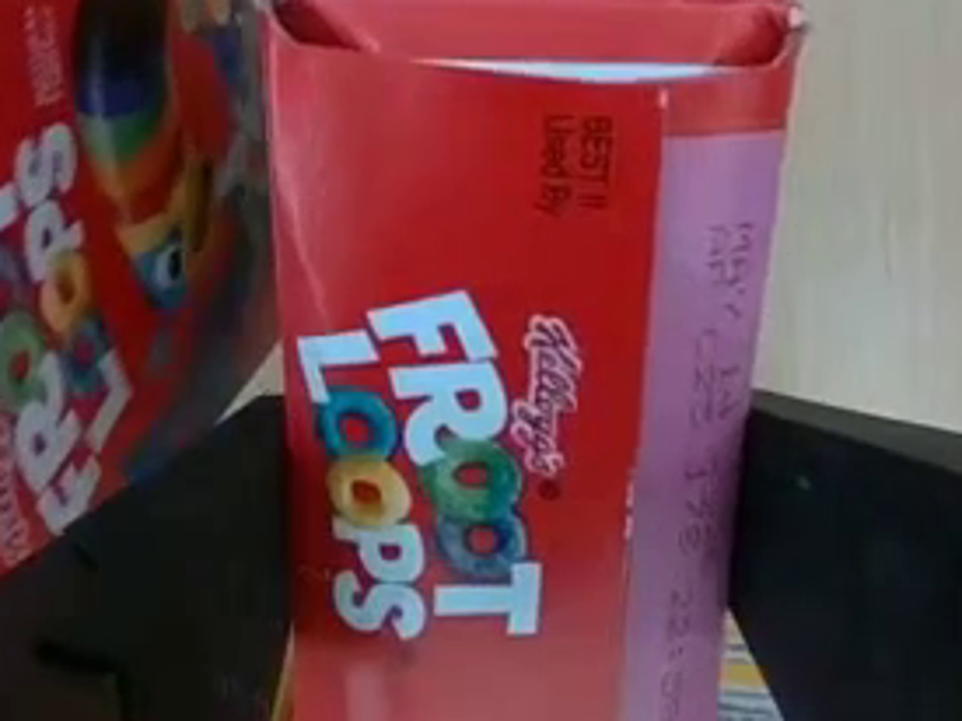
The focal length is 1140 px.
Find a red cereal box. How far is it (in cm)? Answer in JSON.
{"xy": [526, 103], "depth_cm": 7.8}
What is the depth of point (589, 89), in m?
0.08
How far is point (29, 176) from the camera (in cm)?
11.7
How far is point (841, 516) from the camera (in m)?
0.08
